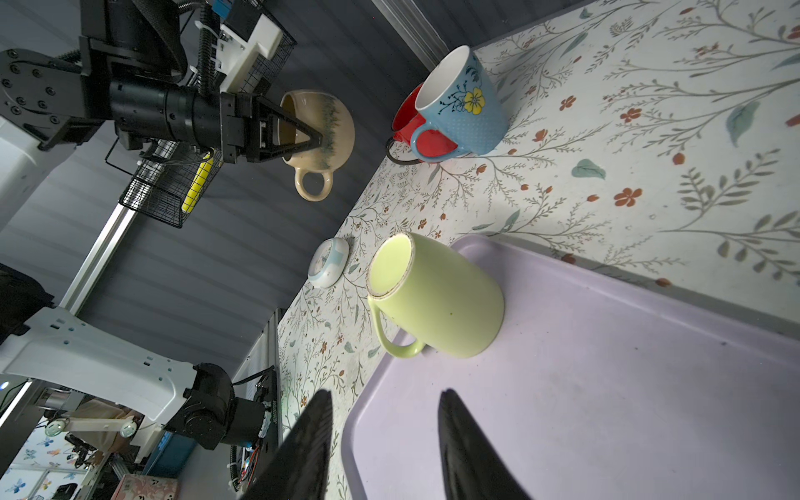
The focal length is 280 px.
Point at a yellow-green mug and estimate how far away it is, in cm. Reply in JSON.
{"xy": [429, 288], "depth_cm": 20.7}
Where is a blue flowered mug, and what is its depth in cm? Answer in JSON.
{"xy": [456, 103], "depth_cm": 31.2}
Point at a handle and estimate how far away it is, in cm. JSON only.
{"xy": [401, 351], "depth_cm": 28.4}
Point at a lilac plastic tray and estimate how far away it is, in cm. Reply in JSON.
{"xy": [626, 394], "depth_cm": 16.2}
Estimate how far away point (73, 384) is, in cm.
34.8
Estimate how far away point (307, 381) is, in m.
0.453
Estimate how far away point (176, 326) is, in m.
0.671
